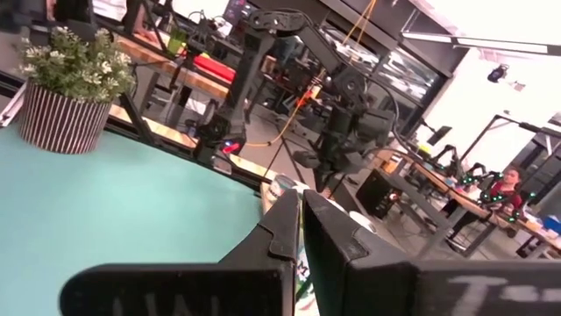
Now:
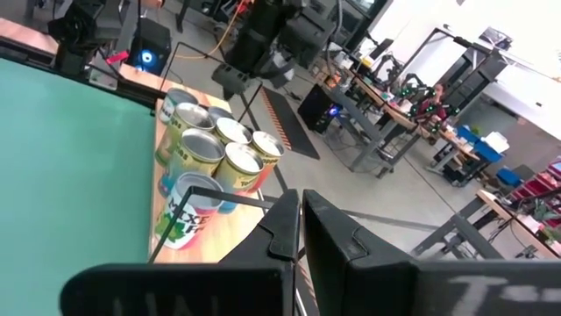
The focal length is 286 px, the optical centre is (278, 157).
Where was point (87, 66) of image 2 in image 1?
[213, 156]
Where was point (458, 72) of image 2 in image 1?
[529, 157]
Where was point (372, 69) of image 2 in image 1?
[432, 155]
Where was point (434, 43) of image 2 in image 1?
[496, 129]
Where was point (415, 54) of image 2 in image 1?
[476, 141]
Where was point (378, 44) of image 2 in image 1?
[435, 131]
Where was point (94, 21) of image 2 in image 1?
[229, 123]
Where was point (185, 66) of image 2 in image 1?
[253, 152]
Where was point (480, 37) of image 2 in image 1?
[550, 121]
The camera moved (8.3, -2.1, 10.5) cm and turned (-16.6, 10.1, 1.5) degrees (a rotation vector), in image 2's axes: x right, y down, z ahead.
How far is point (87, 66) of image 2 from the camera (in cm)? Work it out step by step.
Match in image 1: (213, 156)
Lens distortion: small
Without the rotation = (213, 156) rotated by (16.6, -10.1, -1.5) degrees = (151, 70)
Parallax in x = 151 - 87 = 64 px
Pixels from centre = 151 - 278 = -127 px
Depth = (focal length * move right - pixels from centre * move ahead) / parallax = (286 * 8.3 - (-127) * 10.5) / 64 = (2373.8 - (-1333.5)) / 64 = 3707.3 / 64 = 57.9 cm
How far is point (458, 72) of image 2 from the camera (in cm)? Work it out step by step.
Match in image 1: (529, 157)
Lens distortion: small
Without the rotation = (529, 157) rotated by (16.6, -10.1, -1.5) degrees = (458, 71)
Parallax in y = 71 - 72 = -1 px, too small to triangulate
Depth ~ 399.0 cm
